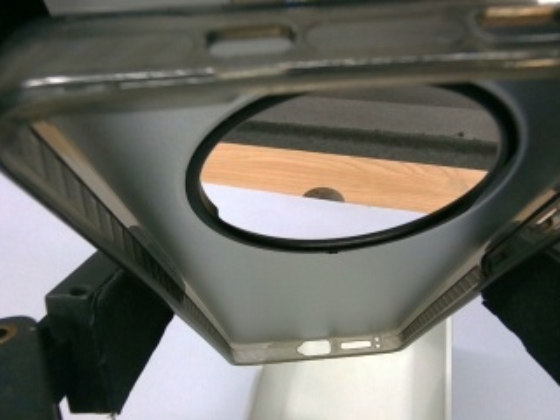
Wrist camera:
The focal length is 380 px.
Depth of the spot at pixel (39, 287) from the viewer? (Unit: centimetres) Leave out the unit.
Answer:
35.8
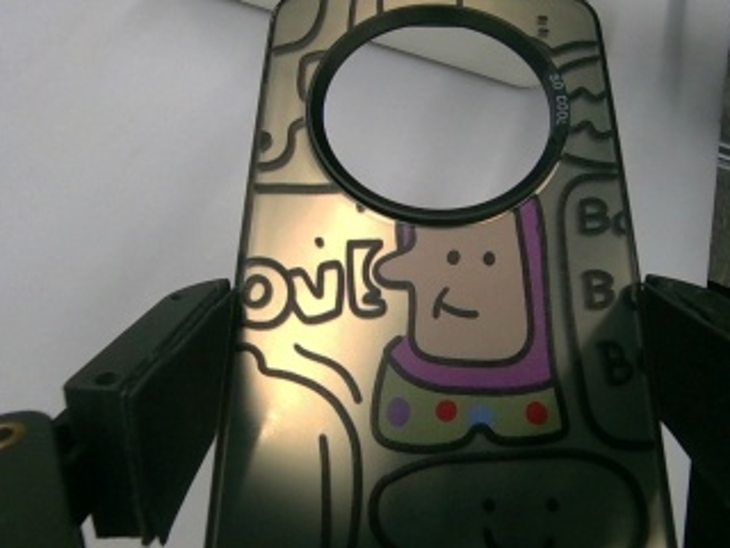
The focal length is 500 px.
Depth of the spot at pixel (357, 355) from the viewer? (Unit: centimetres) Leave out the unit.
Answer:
8.3
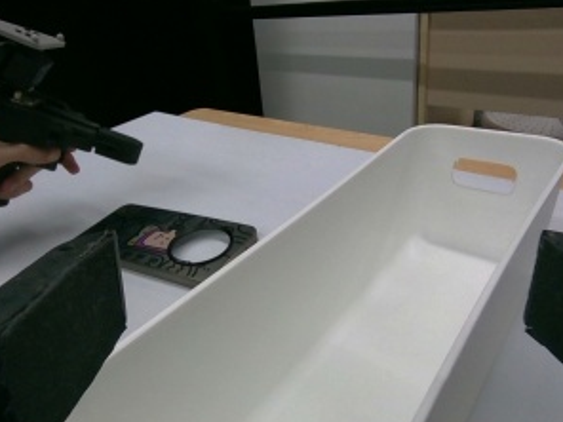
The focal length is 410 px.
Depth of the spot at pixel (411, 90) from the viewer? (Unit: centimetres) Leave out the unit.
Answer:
146.8
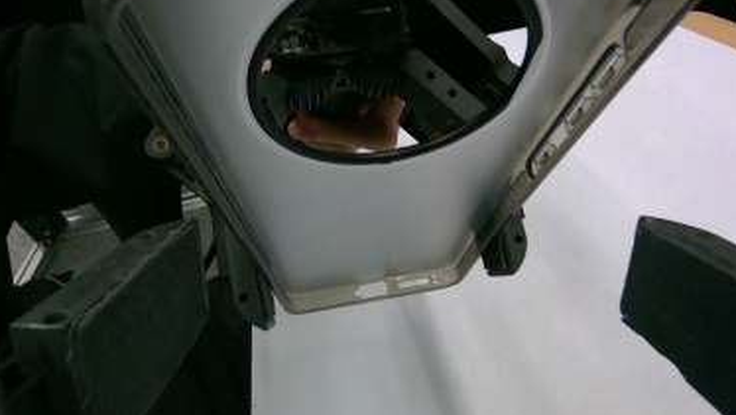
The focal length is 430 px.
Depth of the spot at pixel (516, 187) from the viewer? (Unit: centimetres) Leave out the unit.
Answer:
13.1
